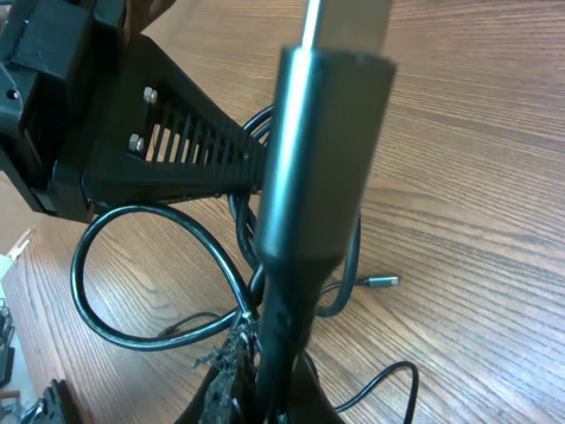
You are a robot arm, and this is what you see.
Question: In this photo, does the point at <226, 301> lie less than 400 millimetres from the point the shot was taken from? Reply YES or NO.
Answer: NO.

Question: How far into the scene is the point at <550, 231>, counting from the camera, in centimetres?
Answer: About 33.3 centimetres.

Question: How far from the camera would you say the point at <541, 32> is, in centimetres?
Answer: About 41.5 centimetres.

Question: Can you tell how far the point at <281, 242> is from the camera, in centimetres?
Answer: About 6.5 centimetres.

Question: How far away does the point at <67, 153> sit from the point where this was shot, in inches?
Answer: About 5.0 inches.

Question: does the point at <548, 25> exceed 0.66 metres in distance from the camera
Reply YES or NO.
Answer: NO.

